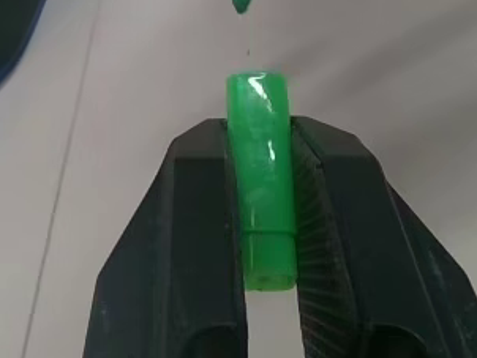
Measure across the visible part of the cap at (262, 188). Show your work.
Physical size ≈ 3.3 cm
Edges: (255, 72), (269, 291)
Size in the image = √((269 - 255)² + (291 - 72)²) = 219 px
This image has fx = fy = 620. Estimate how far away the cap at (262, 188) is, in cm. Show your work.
Depth = focal length · physical size / size in the image = 620 · 3.3 / 219 = 9.3 cm
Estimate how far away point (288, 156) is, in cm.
9.1
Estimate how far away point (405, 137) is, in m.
0.18
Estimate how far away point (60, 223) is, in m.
0.30
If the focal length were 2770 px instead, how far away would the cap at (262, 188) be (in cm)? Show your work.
Depth = focal length · physical size / size in the image = 2770 · 3.3 / 219 = 41.7 cm
